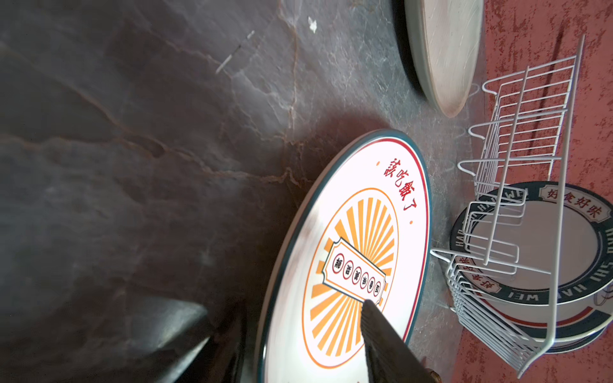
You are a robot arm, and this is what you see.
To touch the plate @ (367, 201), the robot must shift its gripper 0.045 meters right, 0.011 meters up and 0.073 meters forward.
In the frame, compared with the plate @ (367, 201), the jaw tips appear lower.
